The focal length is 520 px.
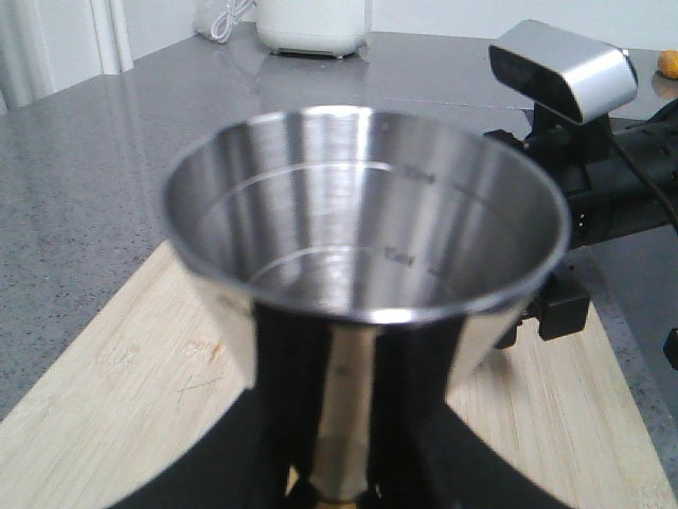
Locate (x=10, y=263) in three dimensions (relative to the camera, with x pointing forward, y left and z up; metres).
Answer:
(0.360, 0.225, -0.021)

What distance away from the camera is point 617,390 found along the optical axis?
0.26m

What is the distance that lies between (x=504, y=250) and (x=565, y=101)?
0.531 feet

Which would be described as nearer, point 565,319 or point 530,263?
point 530,263

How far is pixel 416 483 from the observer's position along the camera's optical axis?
0.218 ft

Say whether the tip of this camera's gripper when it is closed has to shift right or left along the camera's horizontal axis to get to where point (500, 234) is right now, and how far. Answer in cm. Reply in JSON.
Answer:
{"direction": "right", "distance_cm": 2.6}

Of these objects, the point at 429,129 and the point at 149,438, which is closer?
the point at 429,129

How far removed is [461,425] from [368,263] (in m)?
0.04

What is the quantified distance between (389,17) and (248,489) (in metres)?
1.28

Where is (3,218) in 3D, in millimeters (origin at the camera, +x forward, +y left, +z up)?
(410, 261, 11)

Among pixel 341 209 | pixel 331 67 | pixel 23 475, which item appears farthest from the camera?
pixel 331 67

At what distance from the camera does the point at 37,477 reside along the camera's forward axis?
0.20 m

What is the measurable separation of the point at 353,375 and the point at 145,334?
0.818ft

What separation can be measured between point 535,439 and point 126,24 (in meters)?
0.85

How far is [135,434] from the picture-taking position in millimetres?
225

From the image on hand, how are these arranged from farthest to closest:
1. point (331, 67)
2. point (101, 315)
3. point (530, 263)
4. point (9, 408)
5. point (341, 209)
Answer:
point (331, 67)
point (101, 315)
point (9, 408)
point (341, 209)
point (530, 263)

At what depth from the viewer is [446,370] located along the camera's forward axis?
0.197 ft

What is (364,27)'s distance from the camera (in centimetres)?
96.6

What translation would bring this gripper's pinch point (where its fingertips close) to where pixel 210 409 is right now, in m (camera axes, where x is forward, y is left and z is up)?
(0.121, 0.058, -0.047)

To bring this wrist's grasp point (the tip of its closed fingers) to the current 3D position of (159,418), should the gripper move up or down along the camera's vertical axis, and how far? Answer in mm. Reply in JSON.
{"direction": "down", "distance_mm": 49}

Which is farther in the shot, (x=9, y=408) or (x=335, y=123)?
(x=9, y=408)

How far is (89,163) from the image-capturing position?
510 mm

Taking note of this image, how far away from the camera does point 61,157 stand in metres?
0.52

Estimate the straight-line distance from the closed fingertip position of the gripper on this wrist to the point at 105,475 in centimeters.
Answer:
14.4

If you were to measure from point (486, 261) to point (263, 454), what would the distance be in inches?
1.80

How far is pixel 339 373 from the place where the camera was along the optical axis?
0.06m

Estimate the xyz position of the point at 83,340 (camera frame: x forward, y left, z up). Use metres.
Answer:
(0.272, 0.133, -0.056)
